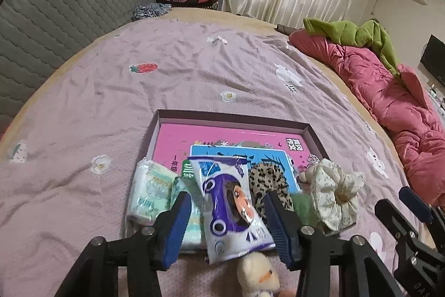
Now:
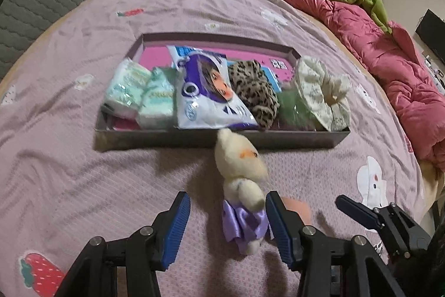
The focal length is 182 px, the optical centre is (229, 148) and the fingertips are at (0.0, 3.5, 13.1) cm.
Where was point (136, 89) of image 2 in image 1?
[160, 199]
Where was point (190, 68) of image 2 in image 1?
[216, 198]
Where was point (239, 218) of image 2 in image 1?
out of view
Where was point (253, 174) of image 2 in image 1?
[267, 288]
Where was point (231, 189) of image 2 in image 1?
out of view
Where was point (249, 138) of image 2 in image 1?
[265, 252]
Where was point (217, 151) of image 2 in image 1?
[239, 272]
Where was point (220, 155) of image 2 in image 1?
[242, 277]
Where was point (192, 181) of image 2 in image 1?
[214, 281]
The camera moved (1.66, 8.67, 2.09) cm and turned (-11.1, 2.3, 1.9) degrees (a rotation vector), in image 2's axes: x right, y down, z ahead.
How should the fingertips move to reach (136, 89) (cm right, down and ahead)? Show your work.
Match in image 1: (160, 199)
Lens distortion: too large to triangulate
Depth ≈ 16.9 cm
Right of the camera ≈ -10.0 cm
Down from the camera ≈ -6.3 cm
From the fingertips = (right, down, depth) - fingertips = (-10.0, -6.3, 16.9) - (0.0, 3.5, 13.1) = (-10.0, -9.8, 3.8) cm
Between the fingers? no
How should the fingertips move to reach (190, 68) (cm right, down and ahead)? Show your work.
Match in image 1: (216, 198)
Lens distortion: too large to triangulate
Depth ≈ 14.8 cm
Right of the camera ≈ -3.5 cm
Down from the camera ≈ -7.1 cm
From the fingertips = (right, down, depth) - fingertips = (-3.5, -7.1, 14.8) - (0.0, 3.5, 13.1) = (-3.5, -10.6, 1.7) cm
Between the fingers? no
